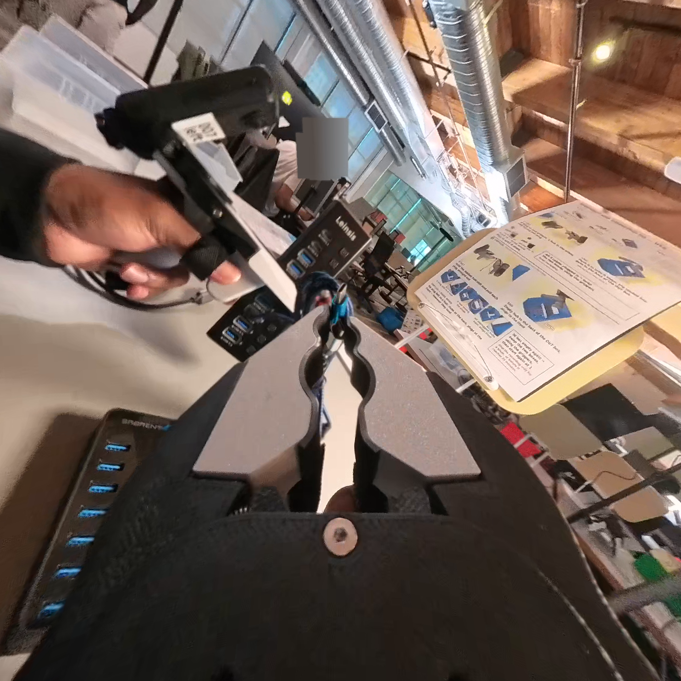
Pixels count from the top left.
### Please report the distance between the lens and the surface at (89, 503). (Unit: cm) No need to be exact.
14 centimetres

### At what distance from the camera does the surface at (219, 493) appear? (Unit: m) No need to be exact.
0.06 metres

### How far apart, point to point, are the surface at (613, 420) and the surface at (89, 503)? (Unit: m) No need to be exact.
1.92 metres

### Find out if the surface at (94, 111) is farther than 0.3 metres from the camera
Yes

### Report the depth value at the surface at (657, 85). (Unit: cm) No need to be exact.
247 centimetres

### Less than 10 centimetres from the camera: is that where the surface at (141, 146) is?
No

